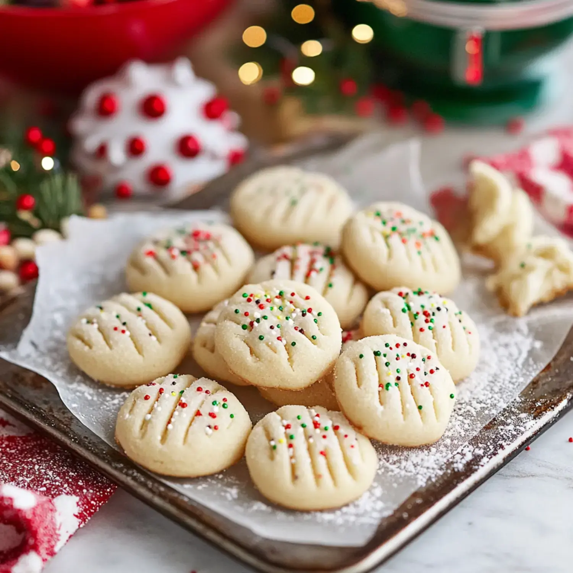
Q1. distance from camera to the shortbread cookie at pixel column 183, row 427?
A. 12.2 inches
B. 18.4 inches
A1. B. 18.4 inches

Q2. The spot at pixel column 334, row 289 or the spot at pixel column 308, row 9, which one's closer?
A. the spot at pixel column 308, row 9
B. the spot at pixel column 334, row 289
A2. B. the spot at pixel column 334, row 289

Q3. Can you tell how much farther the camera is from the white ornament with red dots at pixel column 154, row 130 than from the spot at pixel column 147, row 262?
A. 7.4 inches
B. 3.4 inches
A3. B. 3.4 inches

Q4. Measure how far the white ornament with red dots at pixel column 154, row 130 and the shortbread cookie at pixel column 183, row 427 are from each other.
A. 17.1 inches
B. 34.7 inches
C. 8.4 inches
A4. C. 8.4 inches

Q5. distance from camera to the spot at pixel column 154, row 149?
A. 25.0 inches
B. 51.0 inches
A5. A. 25.0 inches

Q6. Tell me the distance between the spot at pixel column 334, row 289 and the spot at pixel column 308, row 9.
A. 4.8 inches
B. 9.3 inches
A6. B. 9.3 inches

